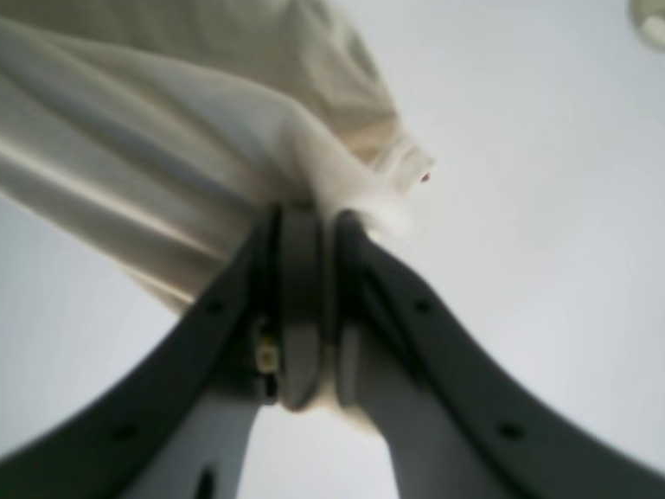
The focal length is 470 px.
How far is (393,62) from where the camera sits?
13.40 inches

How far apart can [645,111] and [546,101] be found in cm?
9.0

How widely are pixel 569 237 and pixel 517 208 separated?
0.05 metres

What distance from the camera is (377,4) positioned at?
0.34 meters

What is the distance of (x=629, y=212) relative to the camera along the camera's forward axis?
37.7cm

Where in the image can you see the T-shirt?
(112, 132)

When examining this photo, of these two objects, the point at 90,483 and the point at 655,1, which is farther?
the point at 655,1

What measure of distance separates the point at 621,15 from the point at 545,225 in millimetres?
184

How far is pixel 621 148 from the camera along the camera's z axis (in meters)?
0.38

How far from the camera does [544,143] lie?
0.36 metres

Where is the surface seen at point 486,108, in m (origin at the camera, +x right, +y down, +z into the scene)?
(0.113, -0.104, 0.355)

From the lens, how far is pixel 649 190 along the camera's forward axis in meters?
0.38

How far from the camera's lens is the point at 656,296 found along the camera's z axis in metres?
0.38

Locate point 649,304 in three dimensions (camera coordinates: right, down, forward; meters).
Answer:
(0.251, 0.044, 0.379)

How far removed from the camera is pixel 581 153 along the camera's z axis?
0.37 metres

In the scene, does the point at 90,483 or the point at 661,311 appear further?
the point at 661,311

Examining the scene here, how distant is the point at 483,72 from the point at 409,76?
5.9 centimetres
